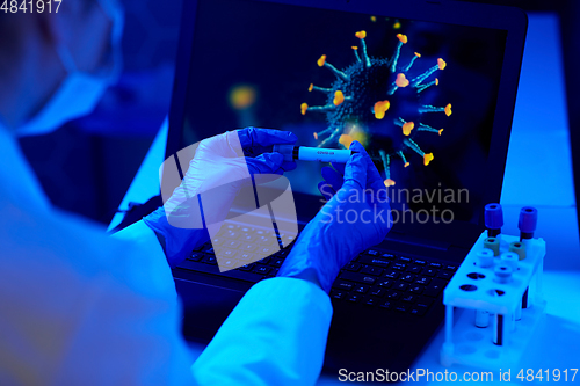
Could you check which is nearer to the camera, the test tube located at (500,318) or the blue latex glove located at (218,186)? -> test tube
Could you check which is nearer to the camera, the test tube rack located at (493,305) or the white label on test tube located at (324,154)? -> test tube rack
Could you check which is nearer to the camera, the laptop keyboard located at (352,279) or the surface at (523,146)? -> laptop keyboard located at (352,279)
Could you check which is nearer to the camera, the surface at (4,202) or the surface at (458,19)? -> surface at (4,202)
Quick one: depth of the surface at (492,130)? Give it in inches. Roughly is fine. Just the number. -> 40
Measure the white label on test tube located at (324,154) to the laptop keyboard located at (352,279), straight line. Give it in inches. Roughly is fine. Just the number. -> 6
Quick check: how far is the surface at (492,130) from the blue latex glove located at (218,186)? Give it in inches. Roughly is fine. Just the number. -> 13
